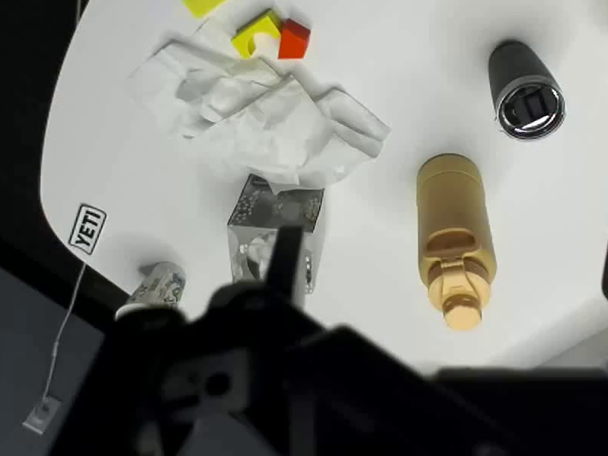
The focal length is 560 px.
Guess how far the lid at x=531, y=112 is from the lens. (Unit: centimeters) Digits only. 59.7
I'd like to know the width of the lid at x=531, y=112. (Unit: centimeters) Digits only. 6.7
